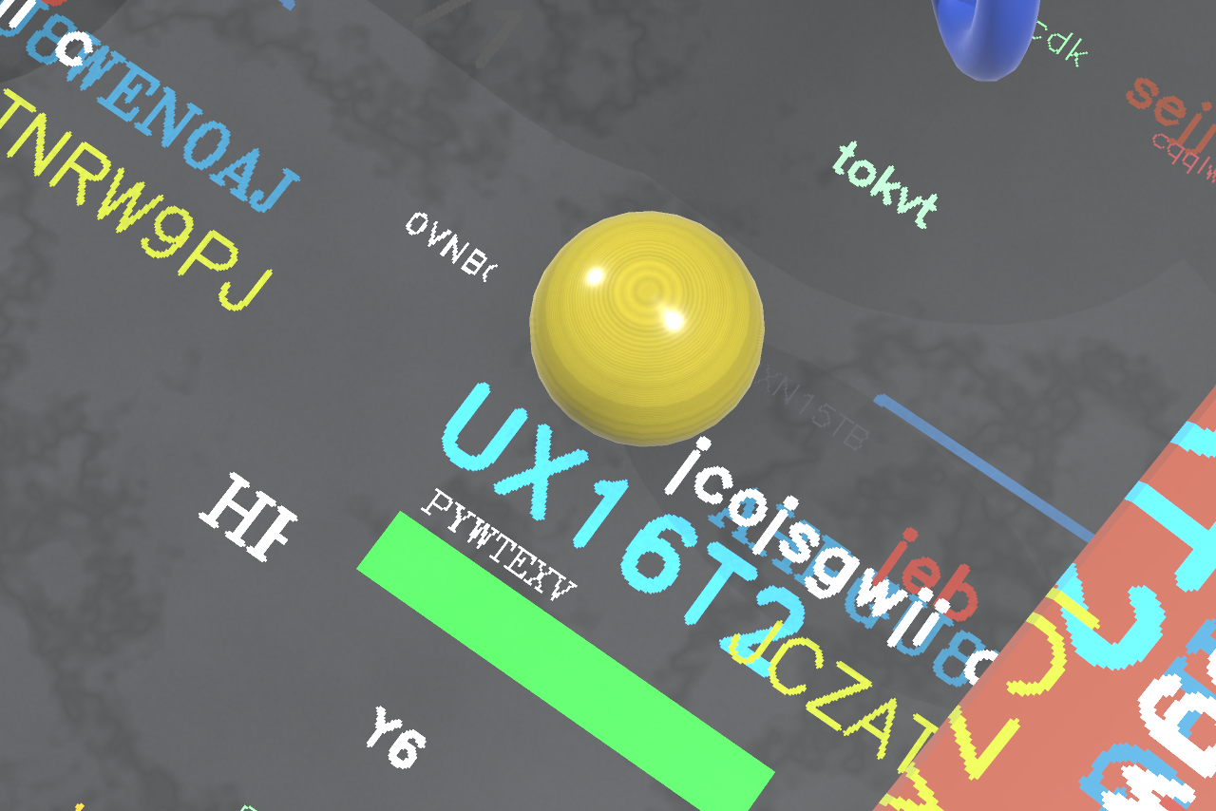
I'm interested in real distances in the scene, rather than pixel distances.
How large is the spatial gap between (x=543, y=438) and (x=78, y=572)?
83 mm

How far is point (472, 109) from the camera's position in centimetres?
61.7

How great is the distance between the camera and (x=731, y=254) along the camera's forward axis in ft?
1.892

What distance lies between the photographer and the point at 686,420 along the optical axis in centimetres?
57.3

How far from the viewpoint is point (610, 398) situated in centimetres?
56.9

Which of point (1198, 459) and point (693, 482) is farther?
point (693, 482)

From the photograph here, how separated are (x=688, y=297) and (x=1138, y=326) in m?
0.089

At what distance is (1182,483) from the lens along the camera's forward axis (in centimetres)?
30.7

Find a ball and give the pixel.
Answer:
[646, 329]

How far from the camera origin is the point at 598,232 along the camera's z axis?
0.576 m

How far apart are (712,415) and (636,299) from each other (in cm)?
2.5

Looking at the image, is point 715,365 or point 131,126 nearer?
point 715,365

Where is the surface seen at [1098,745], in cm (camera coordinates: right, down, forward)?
(4.3, 3.0, 30.0)

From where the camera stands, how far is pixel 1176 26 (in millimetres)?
622

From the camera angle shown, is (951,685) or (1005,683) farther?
(951,685)

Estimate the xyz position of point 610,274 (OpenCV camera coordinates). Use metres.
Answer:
(0.000, -0.021, 0.567)

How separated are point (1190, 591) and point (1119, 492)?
29.5 cm

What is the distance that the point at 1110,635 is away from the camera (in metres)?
0.303
